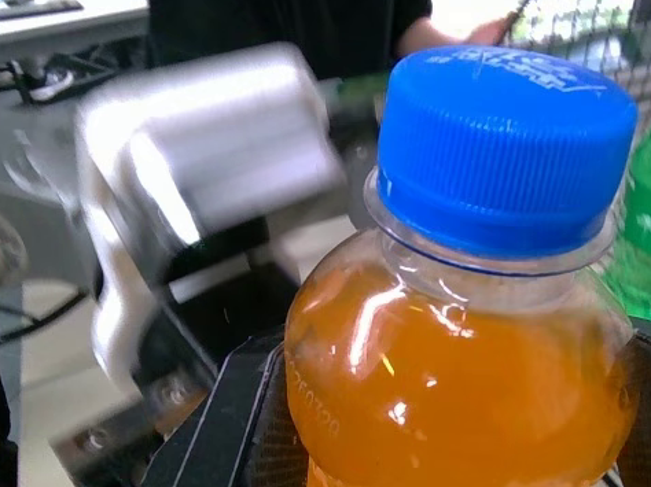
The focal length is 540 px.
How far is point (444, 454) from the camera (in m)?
0.069
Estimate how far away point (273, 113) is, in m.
0.100
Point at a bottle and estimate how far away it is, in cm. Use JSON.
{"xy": [462, 399], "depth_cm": 6.8}
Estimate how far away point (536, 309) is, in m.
0.068
